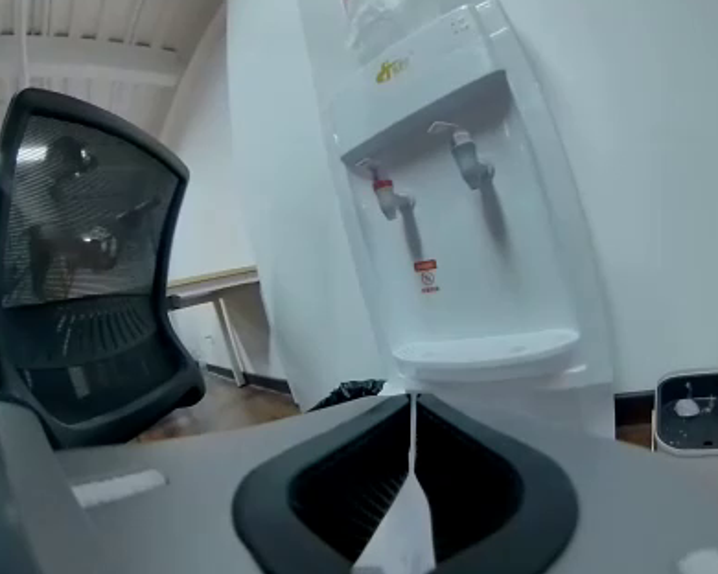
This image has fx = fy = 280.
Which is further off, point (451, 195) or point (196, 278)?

Point (196, 278) is more distant.

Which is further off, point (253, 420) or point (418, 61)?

Point (253, 420) is more distant.

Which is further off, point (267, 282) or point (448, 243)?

Point (267, 282) is more distant.

